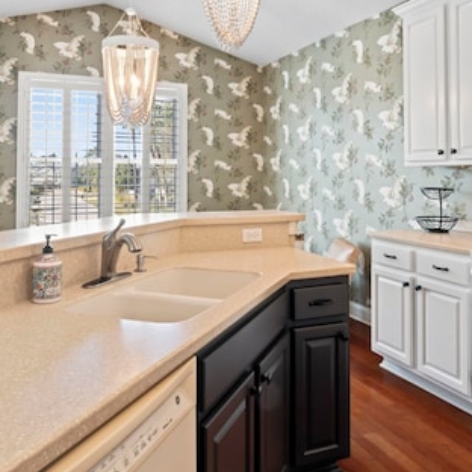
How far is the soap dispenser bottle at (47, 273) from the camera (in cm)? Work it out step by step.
Opposite edges: (47, 234), (47, 303)
Physical size ≈ 21.0 cm
Size in pixels = 303 − 234 = 69 px
Focal length ≈ 480 px
Distance = focal length × physical size ÷ size in pixels = 480 × 21.0 ÷ 69 = 146.1 cm
